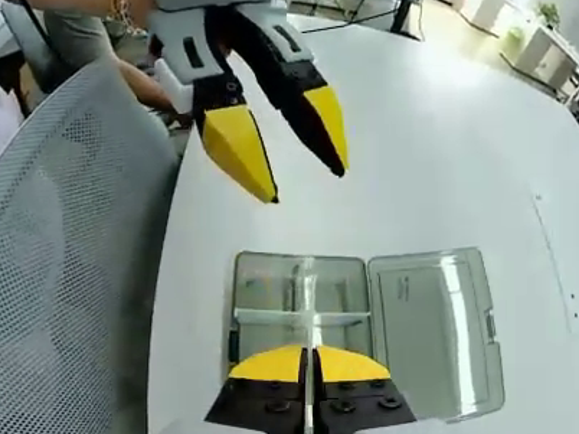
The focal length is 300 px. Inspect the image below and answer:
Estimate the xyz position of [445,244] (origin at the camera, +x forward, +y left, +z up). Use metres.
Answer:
(0.349, -0.198, -0.036)

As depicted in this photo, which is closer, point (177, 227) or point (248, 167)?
point (248, 167)

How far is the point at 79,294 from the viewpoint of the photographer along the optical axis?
21.4cm

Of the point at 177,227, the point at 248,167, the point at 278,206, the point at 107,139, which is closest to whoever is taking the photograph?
the point at 248,167

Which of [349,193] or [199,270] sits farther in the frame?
[349,193]

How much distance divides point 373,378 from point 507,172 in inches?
21.22

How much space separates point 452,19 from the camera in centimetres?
313.8

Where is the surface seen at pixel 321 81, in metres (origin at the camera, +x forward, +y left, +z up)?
(0.161, -0.018, 0.077)

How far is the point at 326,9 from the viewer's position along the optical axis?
2.337m

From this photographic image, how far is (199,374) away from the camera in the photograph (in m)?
0.242

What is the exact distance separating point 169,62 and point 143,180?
7.89 inches

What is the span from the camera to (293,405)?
69 mm

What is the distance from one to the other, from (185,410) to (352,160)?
1.150 feet

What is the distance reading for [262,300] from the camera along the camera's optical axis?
0.286 m

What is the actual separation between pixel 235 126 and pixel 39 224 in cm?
19.3

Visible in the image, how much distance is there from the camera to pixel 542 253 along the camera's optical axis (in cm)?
36.9

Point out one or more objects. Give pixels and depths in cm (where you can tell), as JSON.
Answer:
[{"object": "thin clear divider", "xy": [308, 300]}, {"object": "white table", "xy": [463, 118], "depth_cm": 50.2}, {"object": "clear plastic box", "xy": [272, 293]}]

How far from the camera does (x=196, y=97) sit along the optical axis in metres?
0.132
